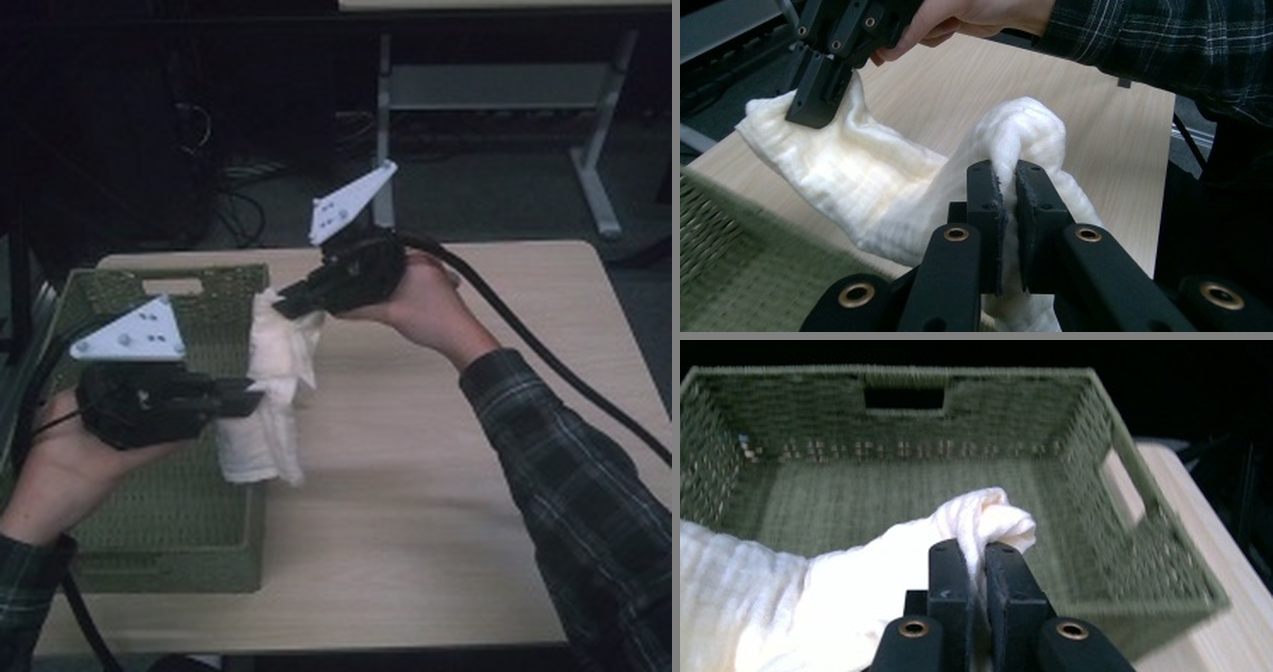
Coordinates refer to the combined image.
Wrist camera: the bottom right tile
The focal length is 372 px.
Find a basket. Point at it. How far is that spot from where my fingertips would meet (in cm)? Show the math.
Where the fingertips would meet: at (963, 563), depth ≈ 11.2 cm
Basket: at (1159, 569), depth ≈ 26.6 cm
Forward = object depth - fingertip depth = 26.6 - 11.2 = 15.4 cm
Right of the fingertips ≈ 15.5 cm
Down from the fingertips ≈ 1.3 cm
Straight-line distance = √(forward² + right² + down²) = √(15.4² + 15.5² + 1.3²) = 21.9 cm
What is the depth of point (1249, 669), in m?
0.316
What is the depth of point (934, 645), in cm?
6.5
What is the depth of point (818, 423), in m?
0.386
